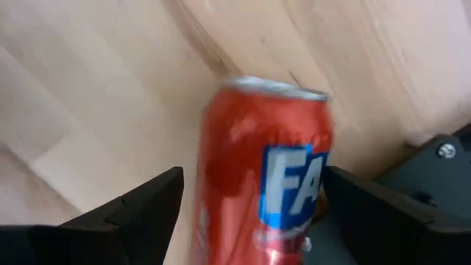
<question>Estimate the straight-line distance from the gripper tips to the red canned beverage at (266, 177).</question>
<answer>0.007 m</answer>
